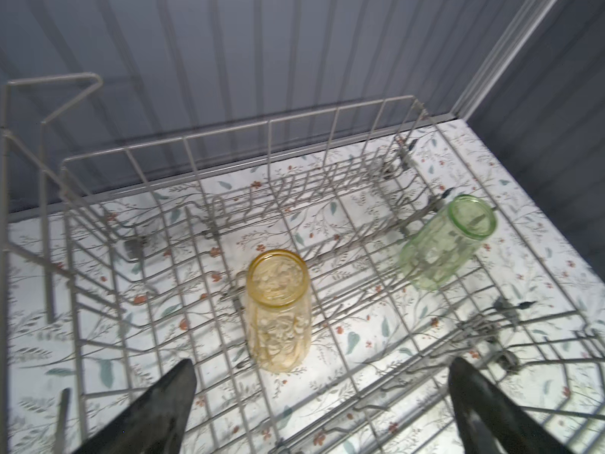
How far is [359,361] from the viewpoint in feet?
1.236

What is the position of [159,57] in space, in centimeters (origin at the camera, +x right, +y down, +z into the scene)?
(-18.6, -20.8, 34.9)

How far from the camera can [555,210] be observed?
0.568 meters

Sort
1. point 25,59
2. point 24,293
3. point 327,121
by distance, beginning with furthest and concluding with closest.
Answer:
point 327,121 → point 24,293 → point 25,59

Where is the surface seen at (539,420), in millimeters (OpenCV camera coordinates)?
(367, 281, 365)

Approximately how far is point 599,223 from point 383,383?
0.585 metres

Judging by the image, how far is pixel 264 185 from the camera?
503 millimetres

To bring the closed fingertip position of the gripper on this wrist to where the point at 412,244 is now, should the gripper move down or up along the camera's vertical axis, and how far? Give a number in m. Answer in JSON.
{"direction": "up", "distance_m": 0.025}

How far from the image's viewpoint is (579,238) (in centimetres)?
53.9

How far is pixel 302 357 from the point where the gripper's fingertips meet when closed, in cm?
24.1

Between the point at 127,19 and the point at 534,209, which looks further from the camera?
the point at 534,209

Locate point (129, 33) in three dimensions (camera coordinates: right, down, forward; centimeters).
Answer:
(-20.4, -21.6, 31.8)

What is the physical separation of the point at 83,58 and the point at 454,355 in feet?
2.098

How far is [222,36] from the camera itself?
0.354 m

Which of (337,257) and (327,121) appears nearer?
(337,257)

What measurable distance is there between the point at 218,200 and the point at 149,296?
0.179 m

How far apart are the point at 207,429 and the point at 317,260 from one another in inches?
10.17

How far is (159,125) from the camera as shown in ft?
1.388

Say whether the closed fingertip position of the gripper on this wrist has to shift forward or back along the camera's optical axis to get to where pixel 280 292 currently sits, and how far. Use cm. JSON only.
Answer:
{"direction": "forward", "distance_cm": 14.2}

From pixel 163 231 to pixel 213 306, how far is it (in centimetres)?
14.8

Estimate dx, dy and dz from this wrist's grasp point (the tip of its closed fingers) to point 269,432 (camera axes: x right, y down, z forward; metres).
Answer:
(-0.048, 0.195, 0.233)

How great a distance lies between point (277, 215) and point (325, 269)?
0.423ft

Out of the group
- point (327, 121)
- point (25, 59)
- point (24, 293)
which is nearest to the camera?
point (25, 59)

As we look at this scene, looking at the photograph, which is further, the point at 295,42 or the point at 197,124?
the point at 197,124

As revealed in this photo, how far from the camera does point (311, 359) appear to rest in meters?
0.371

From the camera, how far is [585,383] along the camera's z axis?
0.399 metres

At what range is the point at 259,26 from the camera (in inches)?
14.13
